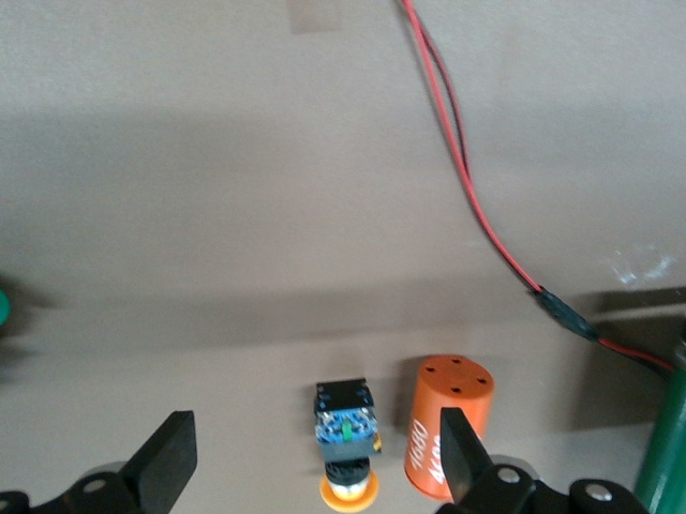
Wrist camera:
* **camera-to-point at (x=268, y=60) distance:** 19 cm.
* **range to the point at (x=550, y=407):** 30 cm.
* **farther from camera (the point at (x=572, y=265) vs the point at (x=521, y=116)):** The point at (x=572, y=265).
